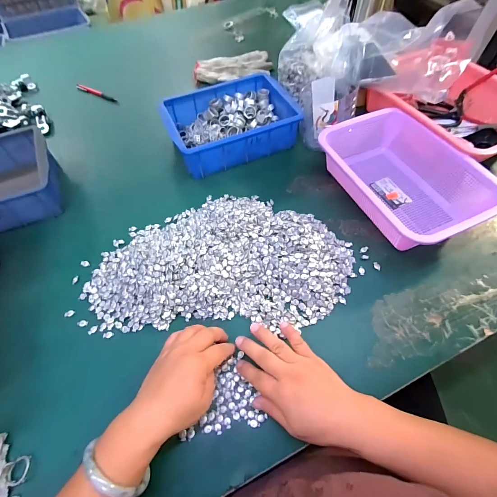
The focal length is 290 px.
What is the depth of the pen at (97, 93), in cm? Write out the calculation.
Edge pixels: (76, 85), (117, 101)
Actual size across the line of sight ≈ 10.9 cm
Size in pixels = √((117 − 76)² + (101 − 85)²) = 44 px
Distance = focal length × actual size / size in pixels = 290 × 10.9 / 44 = 71.8 cm
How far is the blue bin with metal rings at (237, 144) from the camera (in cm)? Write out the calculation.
Edge pixels: (173, 143), (296, 101)
Actual size across the line of sight ≈ 26.1 cm
Size in pixels = √((296 − 173)² + (143 − 101)²) = 130 px
Distance = focal length × actual size / size in pixels = 290 × 26.1 / 130 = 58.2 cm
